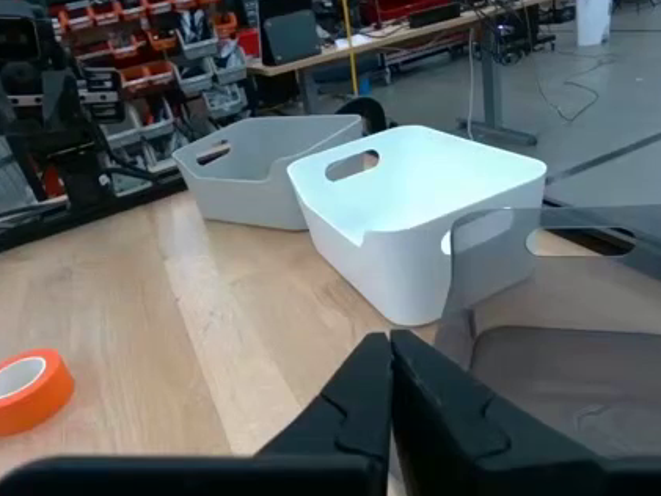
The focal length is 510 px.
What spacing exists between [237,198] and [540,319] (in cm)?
34.1

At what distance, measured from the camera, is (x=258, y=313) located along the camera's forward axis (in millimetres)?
406

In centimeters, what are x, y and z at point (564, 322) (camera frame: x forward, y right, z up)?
(31.4, 14.7, -4.7)

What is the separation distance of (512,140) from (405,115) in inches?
37.72

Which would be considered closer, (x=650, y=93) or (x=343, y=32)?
(x=343, y=32)

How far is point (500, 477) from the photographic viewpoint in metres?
0.05

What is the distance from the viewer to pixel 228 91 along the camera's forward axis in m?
2.31

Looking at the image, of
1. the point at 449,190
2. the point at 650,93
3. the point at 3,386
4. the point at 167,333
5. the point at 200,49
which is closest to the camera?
the point at 3,386

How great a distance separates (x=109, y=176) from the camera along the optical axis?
2.296 ft

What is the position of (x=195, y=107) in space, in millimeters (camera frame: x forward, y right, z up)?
(2282, -602, 627)

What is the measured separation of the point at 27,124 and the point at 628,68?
4.65 metres

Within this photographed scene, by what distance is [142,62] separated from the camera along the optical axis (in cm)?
216.8

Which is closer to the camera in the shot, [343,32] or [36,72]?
[36,72]

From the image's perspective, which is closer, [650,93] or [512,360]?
[512,360]

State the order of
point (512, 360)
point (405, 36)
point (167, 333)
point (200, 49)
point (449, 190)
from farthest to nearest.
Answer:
point (405, 36)
point (200, 49)
point (449, 190)
point (167, 333)
point (512, 360)

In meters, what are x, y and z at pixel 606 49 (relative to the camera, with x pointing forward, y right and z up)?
(4.671, 2.557, 1.835)

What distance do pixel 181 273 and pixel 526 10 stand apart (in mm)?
3084

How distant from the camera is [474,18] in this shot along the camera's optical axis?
105.36 inches

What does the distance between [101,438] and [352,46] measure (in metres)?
2.25

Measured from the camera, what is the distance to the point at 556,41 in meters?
4.76

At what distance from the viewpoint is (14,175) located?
2.62 meters

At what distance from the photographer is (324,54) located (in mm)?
2298

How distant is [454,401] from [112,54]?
2377 millimetres
